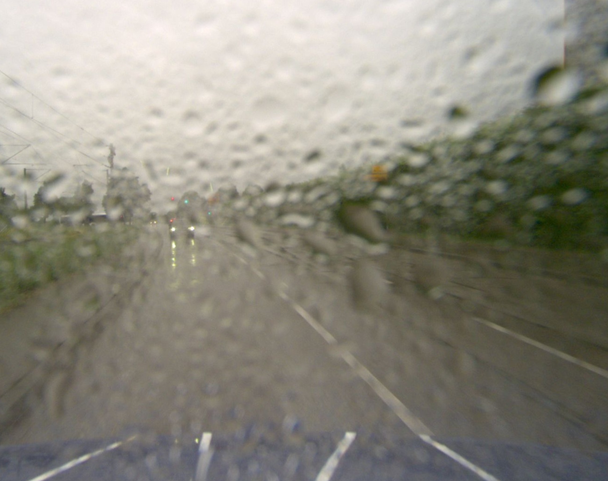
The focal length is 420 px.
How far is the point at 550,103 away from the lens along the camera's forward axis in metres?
12.8

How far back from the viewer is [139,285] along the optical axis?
951 centimetres

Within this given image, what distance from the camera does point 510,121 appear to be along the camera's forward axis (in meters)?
14.8

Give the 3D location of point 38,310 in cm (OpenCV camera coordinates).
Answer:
(-457, 123, 651)

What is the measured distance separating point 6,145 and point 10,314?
29182mm

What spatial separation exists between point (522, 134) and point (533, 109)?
842mm

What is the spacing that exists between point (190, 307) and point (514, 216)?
11.0 metres

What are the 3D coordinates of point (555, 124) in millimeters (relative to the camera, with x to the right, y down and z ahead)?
(5887, -2889, 12018)

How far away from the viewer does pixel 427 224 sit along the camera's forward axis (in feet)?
67.0

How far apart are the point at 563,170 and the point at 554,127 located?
118 centimetres

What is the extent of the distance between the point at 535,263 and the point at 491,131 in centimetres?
446

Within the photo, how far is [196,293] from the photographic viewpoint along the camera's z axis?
8.82 meters

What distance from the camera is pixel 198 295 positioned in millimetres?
8701

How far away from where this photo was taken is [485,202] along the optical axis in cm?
1614

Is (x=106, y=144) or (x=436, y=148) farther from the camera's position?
(x=106, y=144)

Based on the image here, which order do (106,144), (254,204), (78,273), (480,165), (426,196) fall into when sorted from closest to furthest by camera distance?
(78,273), (480,165), (426,196), (106,144), (254,204)

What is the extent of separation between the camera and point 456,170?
17.2m

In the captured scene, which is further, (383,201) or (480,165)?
(383,201)

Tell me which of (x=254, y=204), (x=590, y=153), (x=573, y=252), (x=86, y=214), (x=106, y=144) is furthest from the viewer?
(x=86, y=214)

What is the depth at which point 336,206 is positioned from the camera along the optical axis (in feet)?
100

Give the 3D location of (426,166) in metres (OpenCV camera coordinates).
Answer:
(4.76, -3.12, 19.20)

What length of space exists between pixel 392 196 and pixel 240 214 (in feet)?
136

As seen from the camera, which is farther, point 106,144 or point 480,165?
point 106,144
